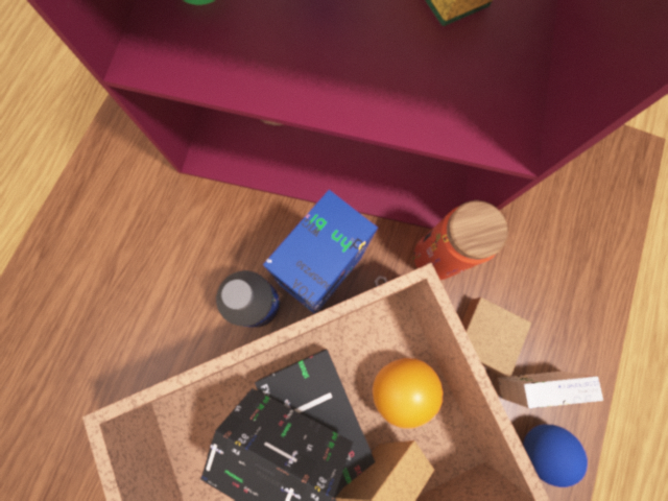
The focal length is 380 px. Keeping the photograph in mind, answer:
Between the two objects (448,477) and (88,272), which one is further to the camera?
(88,272)

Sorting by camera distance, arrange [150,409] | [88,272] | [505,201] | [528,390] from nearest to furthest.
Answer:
[505,201], [528,390], [150,409], [88,272]

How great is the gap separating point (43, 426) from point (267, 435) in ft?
1.023

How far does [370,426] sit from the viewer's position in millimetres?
483

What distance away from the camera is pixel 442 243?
1.350ft

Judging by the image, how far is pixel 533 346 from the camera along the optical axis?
515 mm

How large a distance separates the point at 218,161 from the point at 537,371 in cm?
52.6

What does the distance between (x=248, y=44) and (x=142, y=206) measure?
0.291 metres

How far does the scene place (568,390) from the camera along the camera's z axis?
0.438 metres

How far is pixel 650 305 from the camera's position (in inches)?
46.18

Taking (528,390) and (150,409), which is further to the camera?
(150,409)

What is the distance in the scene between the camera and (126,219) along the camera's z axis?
53.3 centimetres

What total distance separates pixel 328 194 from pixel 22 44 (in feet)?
5.030

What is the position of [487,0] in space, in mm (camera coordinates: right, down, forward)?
(149, -242, 369)

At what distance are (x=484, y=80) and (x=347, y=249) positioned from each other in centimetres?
20.8

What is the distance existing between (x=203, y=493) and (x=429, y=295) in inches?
14.22

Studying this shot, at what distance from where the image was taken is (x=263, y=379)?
1.480ft

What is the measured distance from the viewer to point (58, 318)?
1.645ft

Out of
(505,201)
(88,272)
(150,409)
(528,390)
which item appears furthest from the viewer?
(88,272)

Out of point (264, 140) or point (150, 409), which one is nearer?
point (150, 409)

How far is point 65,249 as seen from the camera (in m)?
0.521

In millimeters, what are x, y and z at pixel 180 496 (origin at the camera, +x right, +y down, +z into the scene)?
(-184, 293, 455)

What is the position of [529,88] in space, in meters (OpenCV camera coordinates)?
(0.186, -0.155, 0.363)
